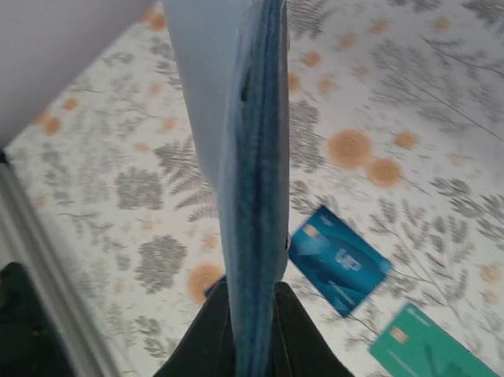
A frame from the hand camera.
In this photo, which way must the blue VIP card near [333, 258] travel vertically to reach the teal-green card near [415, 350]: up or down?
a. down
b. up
a
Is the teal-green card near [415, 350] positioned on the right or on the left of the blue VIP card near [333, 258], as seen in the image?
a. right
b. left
a
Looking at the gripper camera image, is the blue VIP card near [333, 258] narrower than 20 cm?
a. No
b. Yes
b
